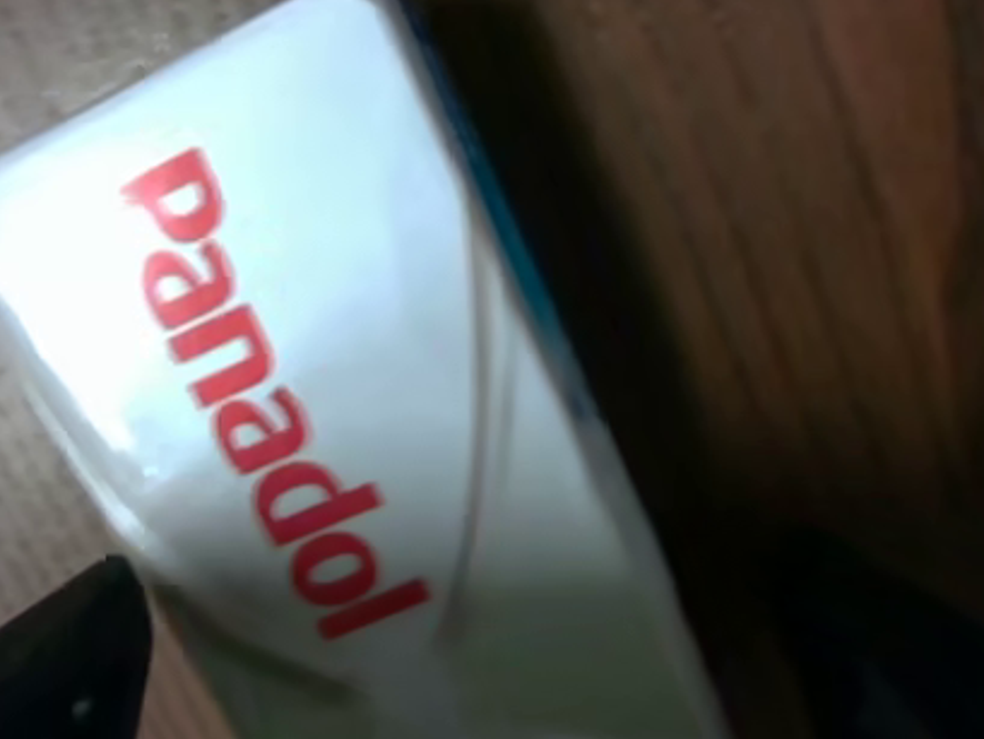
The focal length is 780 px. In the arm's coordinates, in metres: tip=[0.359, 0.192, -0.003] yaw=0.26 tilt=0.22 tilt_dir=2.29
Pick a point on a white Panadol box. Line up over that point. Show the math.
White Panadol box: pixel (241, 256)
Where the gripper would land: (443, 608)
Offset right in the image: about -0.017 m
Offset up in the image: about 0.045 m
Image right, in the arm's axes = (cos(yaw), sin(yaw)) = (cos(0.26), sin(0.26)) = (0.966, 0.257)
Image up, in the arm's axes = (-sin(yaw), cos(yaw)) = (-0.257, 0.966)
Move = offset right * image right + offset up * image up = -0.017 * (0.966, 0.257) + 0.045 * (-0.257, 0.966) = (-0.028, 0.039) m
New position = tip + move = (0.359, 0.192) + (-0.028, 0.039) = (0.331, 0.231) m
Distance to move = sqrt((-0.028)^2 + 0.039^2) = 0.048 m
Lined up before the move (within 0.02 m)? 0.048 >= 0.02, so no
